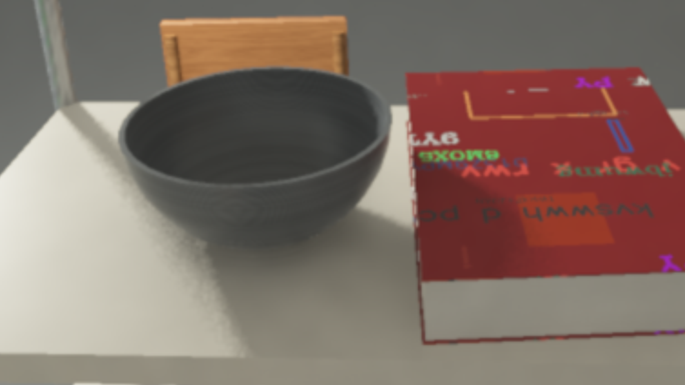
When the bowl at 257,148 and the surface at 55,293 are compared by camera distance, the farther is the bowl at 257,148.
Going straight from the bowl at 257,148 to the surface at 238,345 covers 16.0 centimetres.
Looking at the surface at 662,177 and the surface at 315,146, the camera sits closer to the surface at 662,177.
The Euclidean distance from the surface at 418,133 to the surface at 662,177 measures 13.8 centimetres.
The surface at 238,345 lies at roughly 45.7 centimetres from the camera.
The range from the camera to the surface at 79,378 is 46.7 centimetres.
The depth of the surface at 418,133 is 55.2 centimetres.
